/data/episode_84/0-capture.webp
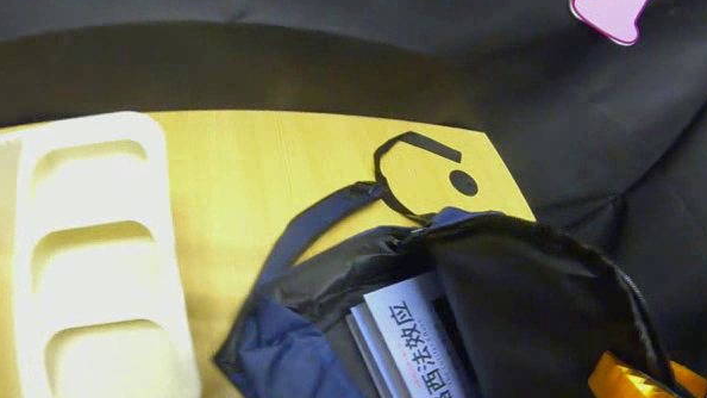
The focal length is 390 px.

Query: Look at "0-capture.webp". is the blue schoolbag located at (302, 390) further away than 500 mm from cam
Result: No
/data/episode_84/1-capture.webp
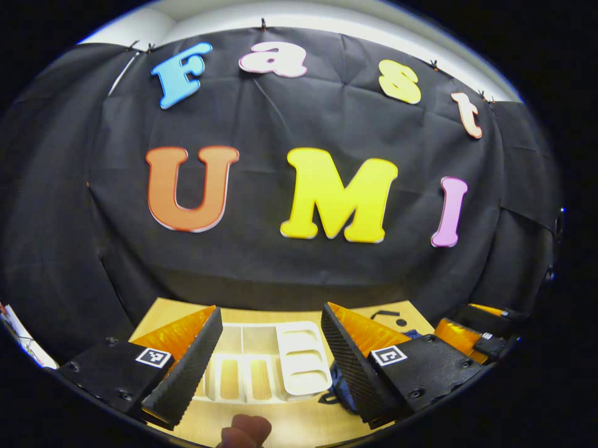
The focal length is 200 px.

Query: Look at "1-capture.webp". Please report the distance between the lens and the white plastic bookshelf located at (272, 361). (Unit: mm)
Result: Its depth is about 418 mm.
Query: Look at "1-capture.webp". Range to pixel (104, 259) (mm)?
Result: About 505 mm.
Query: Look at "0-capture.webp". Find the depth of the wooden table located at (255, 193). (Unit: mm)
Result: 451 mm from the camera.
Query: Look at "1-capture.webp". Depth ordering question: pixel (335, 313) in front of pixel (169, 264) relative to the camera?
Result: Yes
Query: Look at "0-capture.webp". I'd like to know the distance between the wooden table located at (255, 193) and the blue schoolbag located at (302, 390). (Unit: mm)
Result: approx 267 mm
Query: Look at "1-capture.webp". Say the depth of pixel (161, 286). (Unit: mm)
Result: Maybe 609 mm.
